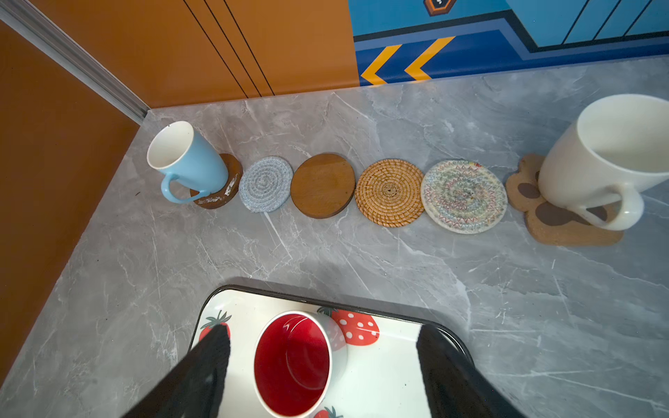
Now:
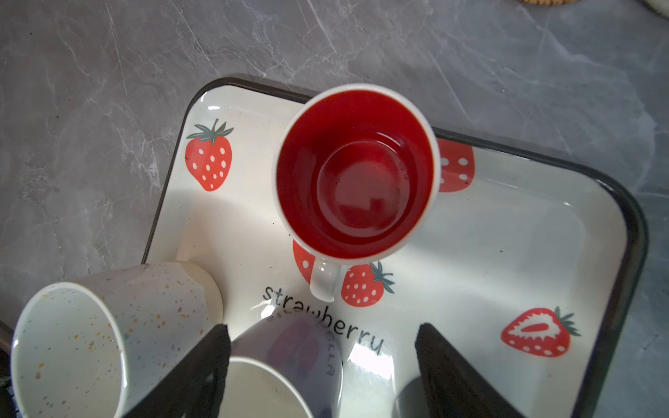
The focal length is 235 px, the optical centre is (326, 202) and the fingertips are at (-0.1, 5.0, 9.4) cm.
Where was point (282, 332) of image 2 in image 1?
out of view
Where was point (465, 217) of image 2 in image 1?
[379, 362]
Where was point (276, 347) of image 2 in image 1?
out of view
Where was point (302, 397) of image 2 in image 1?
out of view
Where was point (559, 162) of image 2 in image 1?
[418, 320]
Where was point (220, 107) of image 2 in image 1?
[223, 303]
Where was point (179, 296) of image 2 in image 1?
out of view
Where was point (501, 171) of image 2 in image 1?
[393, 327]
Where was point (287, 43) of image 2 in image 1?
[264, 255]
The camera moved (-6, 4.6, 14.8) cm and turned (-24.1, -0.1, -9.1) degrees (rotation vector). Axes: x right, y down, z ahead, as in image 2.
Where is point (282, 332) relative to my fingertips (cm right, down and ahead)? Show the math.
In image 1: out of view, so can't triangulate
Estimated depth ≈ 15.2 cm
Right of the camera ≈ -2.9 cm
Down from the camera ≈ 7.9 cm
From the fingertips = (right, down, depth) - fingertips = (-2.9, 7.9, 15.2) - (-0.1, 5.0, 9.4) = (-2.8, 2.9, 5.8) cm
Between the fingers? no
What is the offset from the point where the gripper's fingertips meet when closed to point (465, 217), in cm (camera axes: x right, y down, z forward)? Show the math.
In image 1: (379, 362)
Lens distortion: small
Corrected for the turn = (379, 362) rotated by (24.1, 0.1, 9.1) degrees = (356, 249)
Disparity in x = 356 - 465 = -109 px
Pixels from centre = 356 - 326 = 30 px
Depth = (focal length × move right - pixels from centre × move ahead) / disparity = (235 × (-6) - 30 × 14.8) / (-109) = (-1410 - 444) / (-109) = -1854 / (-109) = 17.0 cm
Right of the camera = (x - centre x) × depth / focal length = (465 - 326) × 17.0 / 235 = 10.1 cm
Down from the camera = (y - centre y) × depth / focal length = (217 - 202) × 17.0 / 235 = 1.1 cm
From the fingertips = (right, down, depth) - fingertips = (10.1, 1.1, 17.0) - (-0.1, 5.0, 9.4) = (10.2, -3.9, 7.6) cm
Between the fingers? no
